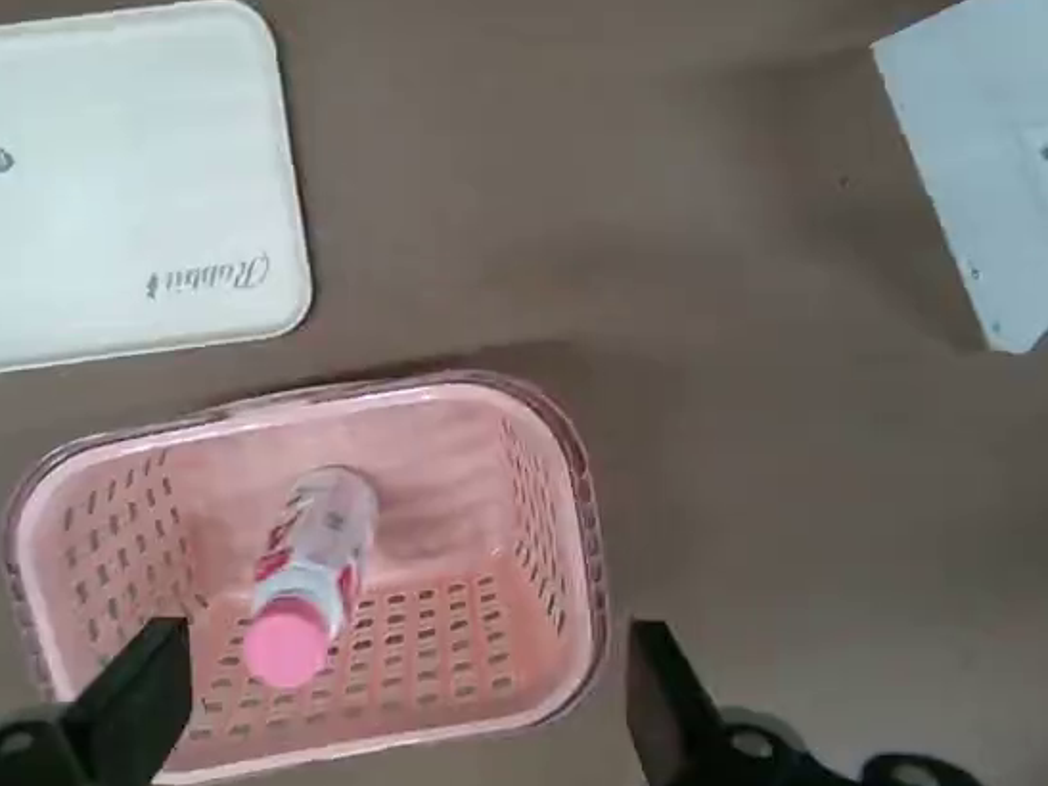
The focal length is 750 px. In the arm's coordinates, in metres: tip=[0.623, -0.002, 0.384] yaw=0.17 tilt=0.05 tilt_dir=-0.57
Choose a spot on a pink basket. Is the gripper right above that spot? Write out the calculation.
Pink basket: at (474, 637)
Spot straight below the gripper: (432, 376)
Error right in the image ~ 0.025 m
Error up in the image ~ -0.156 m
Image right, in the arm's axes = (cos(yaw), sin(yaw)) = (cos(0.17), sin(0.17)) = (0.986, 0.169)
Image up, in the arm's axes = (-sin(yaw), cos(yaw)) = (-0.169, 0.986)
Move = error right * image right + error up * image up = 0.025 * (0.986, 0.169) + (-0.156) * (-0.169, 0.986) = (0.051, -0.150) m
Target = tip + move = (0.623, -0.002) + (0.051, -0.150) = (0.674, -0.152) m
Distance to move = sqrt(0.051**2 + (-0.150)**2) = 0.158 m
Lined up (within 0.02 m)? 0.158 >= 0.02, so no
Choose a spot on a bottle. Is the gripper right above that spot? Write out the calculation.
Bottle: at (307, 572)
Spot straight below the gripper: (432, 376)
Error right in the image ~ -0.063 m
Error up in the image ~ -0.076 m
Image right, in the arm's axes = (cos(yaw), sin(yaw)) = (cos(0.17), sin(0.17)) = (0.986, 0.169)
Image up, in the arm's axes = (-sin(yaw), cos(yaw)) = (-0.169, 0.986)
Move = error right * image right + error up * image up = -0.063 * (0.986, 0.169) + (-0.076) * (-0.169, 0.986) = (-0.049, -0.086) m
Target = tip + move = (0.623, -0.002) + (-0.049, -0.086) = (0.574, -0.088) m
Distance to move = sqrt((-0.049)**2 + (-0.086)**2) = 0.099 m
Lined up (within 0.02 m)? 0.099 >= 0.02, so no
